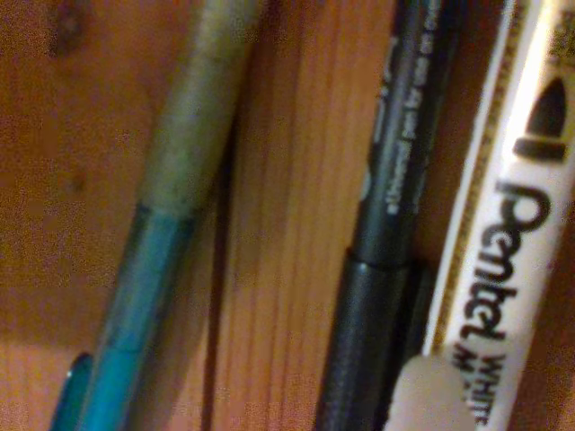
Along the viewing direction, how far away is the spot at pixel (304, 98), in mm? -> 63 mm
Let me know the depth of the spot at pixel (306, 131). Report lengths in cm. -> 6.4 cm
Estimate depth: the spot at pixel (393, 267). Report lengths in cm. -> 6.0 cm
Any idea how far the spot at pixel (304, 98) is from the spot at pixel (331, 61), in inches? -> 0.5 in
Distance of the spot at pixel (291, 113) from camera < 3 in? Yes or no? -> yes
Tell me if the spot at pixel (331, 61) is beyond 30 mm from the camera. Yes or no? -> yes
